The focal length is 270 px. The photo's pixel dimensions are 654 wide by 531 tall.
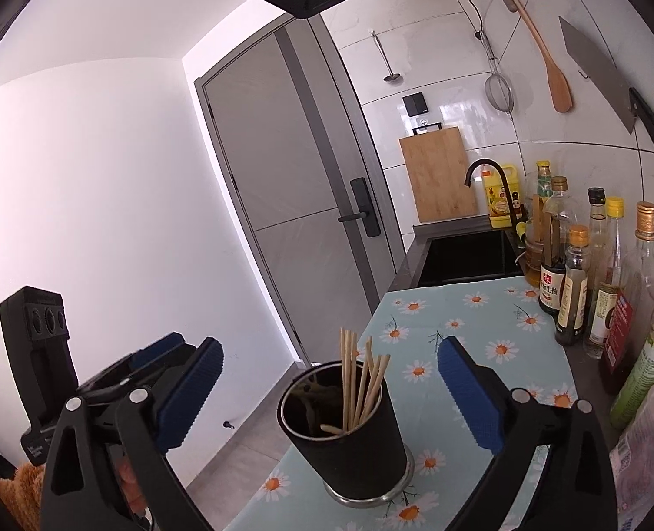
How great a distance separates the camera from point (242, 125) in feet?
4.264

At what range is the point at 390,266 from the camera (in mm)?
1278

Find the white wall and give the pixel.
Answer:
[92, 205]

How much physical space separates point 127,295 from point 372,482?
1.281 meters

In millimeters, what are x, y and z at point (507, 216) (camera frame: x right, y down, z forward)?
(678, -186, 828)

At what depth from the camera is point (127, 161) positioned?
102.4 centimetres

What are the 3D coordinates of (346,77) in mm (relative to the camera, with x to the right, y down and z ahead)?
(82, -822, 956)

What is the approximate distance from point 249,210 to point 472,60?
55.62 inches

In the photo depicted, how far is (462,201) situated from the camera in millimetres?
958

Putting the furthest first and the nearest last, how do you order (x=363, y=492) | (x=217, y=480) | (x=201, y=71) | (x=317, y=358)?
(x=317, y=358) → (x=201, y=71) → (x=217, y=480) → (x=363, y=492)

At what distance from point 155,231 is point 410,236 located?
1264mm

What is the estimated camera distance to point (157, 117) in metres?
1.145

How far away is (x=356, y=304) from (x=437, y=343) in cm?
101.3

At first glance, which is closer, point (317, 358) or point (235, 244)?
point (235, 244)

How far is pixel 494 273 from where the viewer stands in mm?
930

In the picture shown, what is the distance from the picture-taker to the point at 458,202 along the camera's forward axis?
967 mm

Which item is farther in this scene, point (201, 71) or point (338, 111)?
point (201, 71)

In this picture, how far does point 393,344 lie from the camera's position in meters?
0.512
